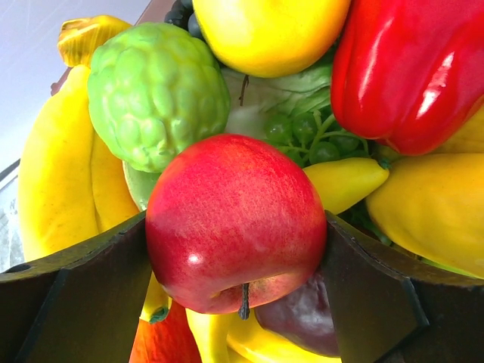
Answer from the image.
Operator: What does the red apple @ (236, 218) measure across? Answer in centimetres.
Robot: ~7.2 cm
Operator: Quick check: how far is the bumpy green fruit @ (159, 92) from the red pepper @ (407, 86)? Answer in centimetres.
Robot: ~10.3 cm
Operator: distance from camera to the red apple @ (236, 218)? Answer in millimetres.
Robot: ~104 mm
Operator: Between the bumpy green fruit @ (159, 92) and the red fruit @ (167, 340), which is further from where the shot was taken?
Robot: the red fruit
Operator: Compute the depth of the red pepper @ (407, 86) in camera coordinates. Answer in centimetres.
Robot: ~11.7 cm
